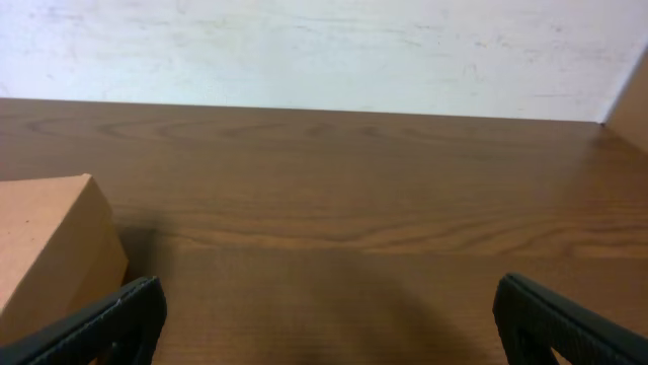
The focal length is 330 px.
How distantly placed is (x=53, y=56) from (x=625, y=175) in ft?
2.997

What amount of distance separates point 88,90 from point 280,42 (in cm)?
35.4

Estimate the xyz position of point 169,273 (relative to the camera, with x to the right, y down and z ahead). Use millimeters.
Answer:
(-138, 84, 297)

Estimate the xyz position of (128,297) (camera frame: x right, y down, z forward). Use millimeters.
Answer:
(-46, 28, 78)

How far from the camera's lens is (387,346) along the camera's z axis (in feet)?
0.825

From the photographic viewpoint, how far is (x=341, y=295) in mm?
287

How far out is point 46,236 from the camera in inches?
7.62

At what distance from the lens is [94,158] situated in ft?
1.450

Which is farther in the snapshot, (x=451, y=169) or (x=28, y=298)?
(x=451, y=169)

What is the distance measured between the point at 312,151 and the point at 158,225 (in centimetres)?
23.0

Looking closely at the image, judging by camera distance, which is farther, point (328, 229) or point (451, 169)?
point (451, 169)

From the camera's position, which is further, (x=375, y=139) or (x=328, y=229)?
(x=375, y=139)

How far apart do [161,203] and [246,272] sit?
14.8 cm

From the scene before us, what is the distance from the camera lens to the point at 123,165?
0.432 m

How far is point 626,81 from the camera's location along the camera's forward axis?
58.6cm

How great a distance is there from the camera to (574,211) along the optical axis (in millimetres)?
399

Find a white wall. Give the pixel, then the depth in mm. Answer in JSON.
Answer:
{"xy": [324, 51], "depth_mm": 547}

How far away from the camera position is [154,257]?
12.28 inches
